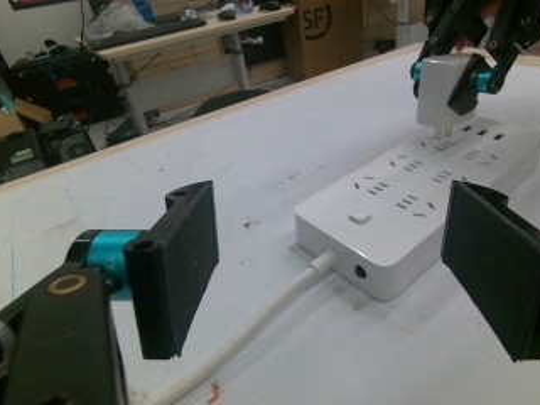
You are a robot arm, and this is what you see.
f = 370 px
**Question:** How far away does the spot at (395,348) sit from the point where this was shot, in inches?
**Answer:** 7.4 inches, roughly.

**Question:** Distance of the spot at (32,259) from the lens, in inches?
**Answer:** Maybe 12.1 inches.

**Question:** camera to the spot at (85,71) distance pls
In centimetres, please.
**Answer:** Estimated at 250.2 centimetres.

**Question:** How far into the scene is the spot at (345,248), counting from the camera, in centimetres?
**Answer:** Around 21.9 centimetres.

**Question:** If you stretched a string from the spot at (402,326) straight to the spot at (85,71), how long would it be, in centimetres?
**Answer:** Best guess: 280.3 centimetres.

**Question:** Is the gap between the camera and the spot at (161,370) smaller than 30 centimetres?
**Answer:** Yes.

